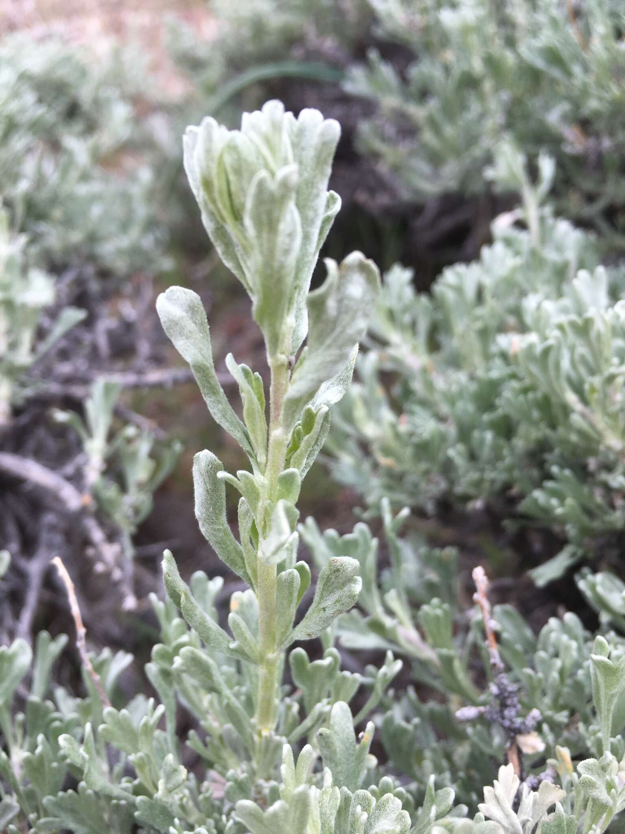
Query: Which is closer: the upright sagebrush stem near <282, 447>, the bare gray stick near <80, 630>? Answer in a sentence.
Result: In this photo, of the upright sagebrush stem near <282, 447> and the bare gray stick near <80, 630>, the one closer to the camera is the upright sagebrush stem.
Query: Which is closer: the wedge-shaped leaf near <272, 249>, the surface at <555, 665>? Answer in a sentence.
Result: In this photo, of the wedge-shaped leaf near <272, 249> and the surface at <555, 665>, the one closer to the camera is the wedge-shaped leaf near <272, 249>.
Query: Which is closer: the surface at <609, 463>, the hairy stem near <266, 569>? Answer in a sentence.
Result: In this photo, of the surface at <609, 463> and the hairy stem near <266, 569>, the one closer to the camera is the hairy stem near <266, 569>.
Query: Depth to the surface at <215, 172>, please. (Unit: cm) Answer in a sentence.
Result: From where the picture was taken, the surface at <215, 172> is about 17 cm away.
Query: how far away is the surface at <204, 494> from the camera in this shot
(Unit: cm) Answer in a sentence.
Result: Seen from the camera, the surface at <204, 494> lies at a depth of 19 cm.
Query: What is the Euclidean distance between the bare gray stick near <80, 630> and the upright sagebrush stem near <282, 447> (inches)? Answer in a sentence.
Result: The straight-line distance between the bare gray stick near <80, 630> and the upright sagebrush stem near <282, 447> is 3 in.
